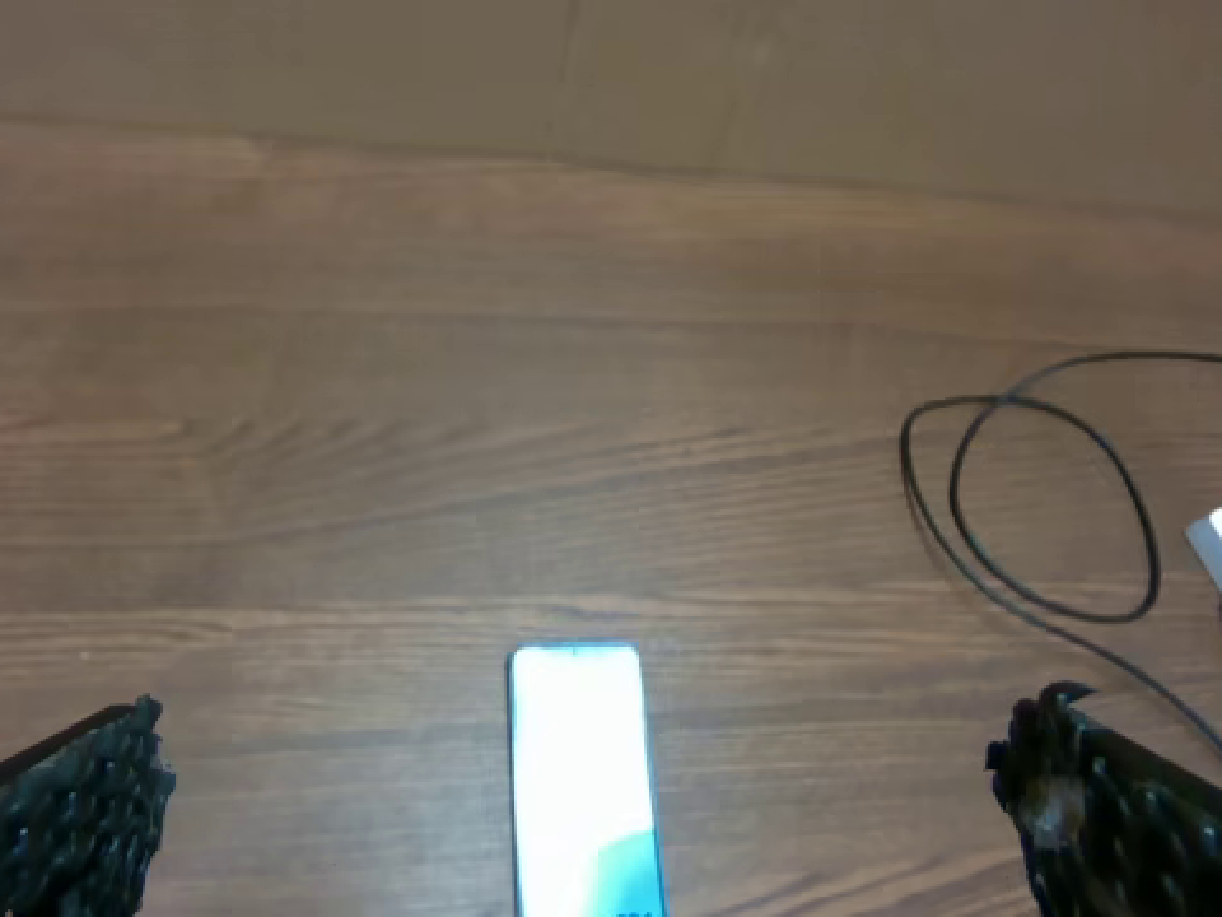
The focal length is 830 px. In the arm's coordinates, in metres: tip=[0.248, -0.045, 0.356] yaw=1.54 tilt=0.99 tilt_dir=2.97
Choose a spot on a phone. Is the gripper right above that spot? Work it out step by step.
Phone: at (584, 765)
Where the gripper would land: (398, 888)
Gap right in the image ≈ 0.093 m
Gap up in the image ≈ 0.061 m
Image right, in the arm's axes = (cos(yaw), sin(yaw)) = (cos(1.54), sin(1.54)) = (0.031, 1.000)
Image up, in the arm's axes = (-sin(yaw), cos(yaw)) = (-1.000, 0.031)
Move = gap right × image right + gap up × image up = 0.093 × (0.031, 1.000) + 0.061 × (-1.000, 0.031) = (-0.058, 0.095) m
Target = tip + move = (0.248, -0.045) + (-0.058, 0.095) = (0.190, 0.050) m
Length of the move = √((-0.058)² + 0.095²) = 0.111 m
Lined up (within 0.02 m)? 0.111 ≥ 0.02, so no
